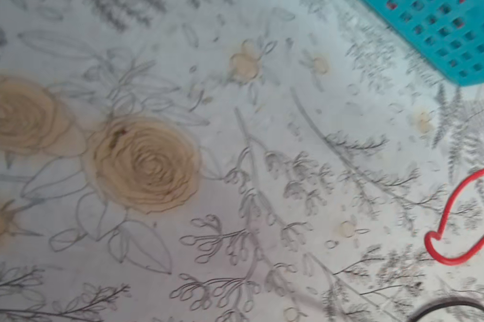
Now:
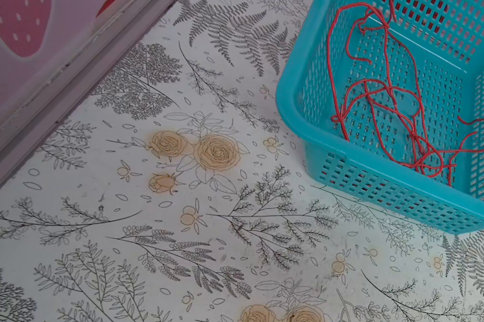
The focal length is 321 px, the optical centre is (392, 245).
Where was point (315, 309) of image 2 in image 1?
[182, 132]
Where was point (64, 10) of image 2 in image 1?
out of view
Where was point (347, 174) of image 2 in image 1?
out of view
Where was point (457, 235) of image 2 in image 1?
[461, 89]
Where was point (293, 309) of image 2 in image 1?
[126, 117]
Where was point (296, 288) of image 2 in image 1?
[140, 78]
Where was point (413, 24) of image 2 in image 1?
out of view
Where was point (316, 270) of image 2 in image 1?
[192, 56]
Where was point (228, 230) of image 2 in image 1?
out of view
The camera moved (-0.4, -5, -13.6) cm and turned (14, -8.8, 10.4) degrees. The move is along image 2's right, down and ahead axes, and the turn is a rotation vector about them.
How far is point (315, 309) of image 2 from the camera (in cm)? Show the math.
Same point in image 1: (182, 132)
Lens distortion: small, but non-square pixels can throw off triangulation
Estimated depth ≈ 30.0 cm
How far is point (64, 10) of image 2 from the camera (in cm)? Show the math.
Same point in image 1: out of view, so can't triangulate
Estimated depth ≈ 31.3 cm
